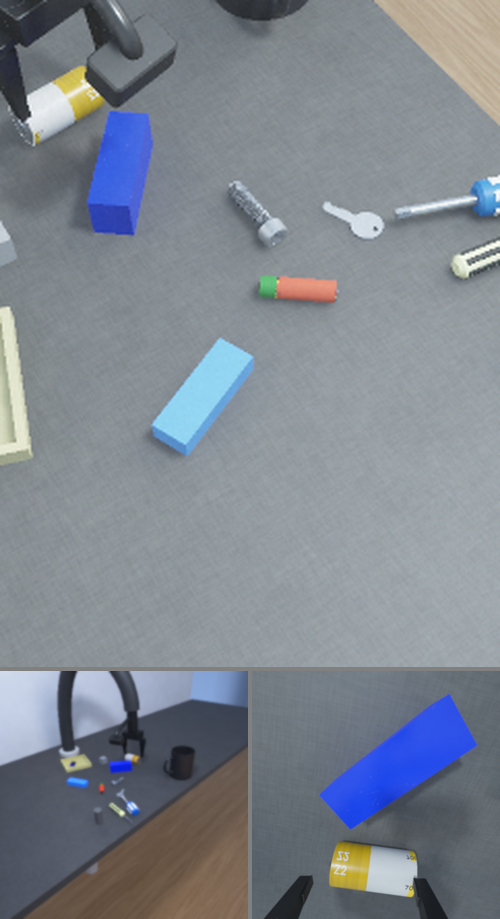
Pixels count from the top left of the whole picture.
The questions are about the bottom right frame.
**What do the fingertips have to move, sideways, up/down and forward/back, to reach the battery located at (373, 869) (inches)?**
right 0.3; up 0.2; forward 0.2

